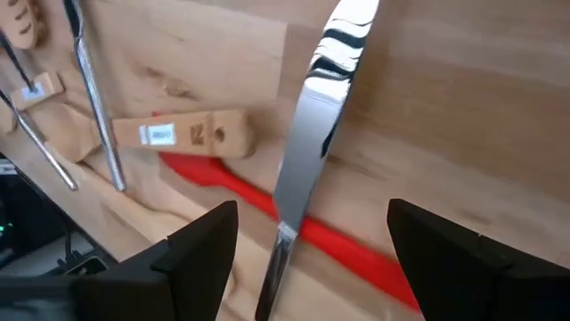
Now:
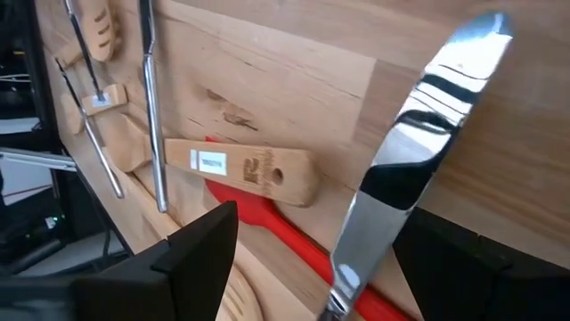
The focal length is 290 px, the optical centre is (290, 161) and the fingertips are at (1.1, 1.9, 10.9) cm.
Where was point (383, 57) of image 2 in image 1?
[292, 21]
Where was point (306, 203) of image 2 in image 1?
[246, 154]
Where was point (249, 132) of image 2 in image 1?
[191, 102]
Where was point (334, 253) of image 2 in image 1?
[275, 193]
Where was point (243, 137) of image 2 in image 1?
[186, 107]
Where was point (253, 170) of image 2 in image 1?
[199, 134]
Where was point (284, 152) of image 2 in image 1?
[223, 113]
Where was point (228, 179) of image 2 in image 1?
[178, 147]
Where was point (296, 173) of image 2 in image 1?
[234, 129]
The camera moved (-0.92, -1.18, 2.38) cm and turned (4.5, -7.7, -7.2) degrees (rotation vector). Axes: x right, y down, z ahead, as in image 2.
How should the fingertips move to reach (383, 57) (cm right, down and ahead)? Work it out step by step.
Same point in image 1: (292, 21)
Lens distortion: small
Without the rotation = (292, 21) rotated by (-4.5, 7.7, 7.2) degrees = (346, 50)
Disparity in x = 346 − 383 = -37 px
Pixels from centre = 346 − 290 = 56 px
Depth = (focal length × move right − pixels from centre × move ahead) ÷ disparity = (290 × (-0.92) − 56 × 2.38) ÷ (-37) = (-266.8 − 133.28) ÷ (-37) = -400.08 ÷ (-37) = 10.8 cm
Right of the camera = (x − centre x) × depth ÷ focal length = (383 − 290) × 10.8 ÷ 290 = 3.5 cm
Down from the camera = (y − centre y) × depth ÷ focal length = (57 − 161) × 10.8 ÷ 290 = -3.9 cm
Offset = (right, down, depth) − fingertips = (3.5, -3.9, 10.8) − (1.1, 1.9, 10.9) = (2.4, -5.8, -0.1) cm
If I closed now, would that point be between the fingertips? no
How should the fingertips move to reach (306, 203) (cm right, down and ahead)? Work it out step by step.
Same point in image 1: (246, 154)
Lens distortion: small
Without the rotation = (246, 154) rotated by (-4.5, 7.7, 7.2) degrees = (285, 174)
Disparity in y = 174 − 203 = -29 px
Pixels from centre = 174 − 161 = 13 px
Depth = (focal length × move down − pixels from centre × move ahead) ÷ disparity = (290 × (-1.18) − 13 × 2.38) ÷ (-29) = (-342.2 − 30.94) ÷ (-29) = -373.14 ÷ (-29) = 12.9 cm
Right of the camera = (x − centre x) × depth ÷ focal length = (306 − 290) × 12.9 ÷ 290 = 0.7 cm
Down from the camera = (y − centre y) × depth ÷ focal length = (203 − 161) × 12.9 ÷ 290 = 1.9 cm
Offset = (right, down, depth) − fingertips = (0.7, 1.9, 12.9) − (1.1, 1.9, 10.9) = (-0.4, 0.0, 2.0) cm
If I closed now, would that point be between the fingertips? no
